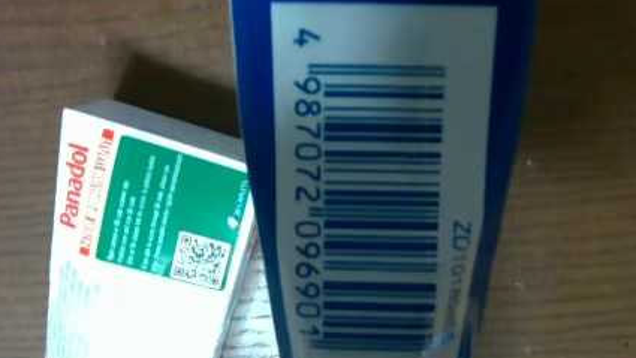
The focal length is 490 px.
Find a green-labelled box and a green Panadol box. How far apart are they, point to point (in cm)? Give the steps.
Green-labelled box: at (175, 205), depth ≈ 12.3 cm
Green Panadol box: at (153, 234), depth ≈ 12.5 cm
Difference in the image plane ≈ 1.0 cm
Depth difference = 12.5 - 12.3 = 0.2 cm
Straight-line distance = √(difference in the image plane² + depth difference²) = √(1.0² + 0.2²) = 1.0 cm
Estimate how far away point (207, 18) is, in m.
0.131
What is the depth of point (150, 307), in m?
0.132
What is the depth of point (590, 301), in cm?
15.9
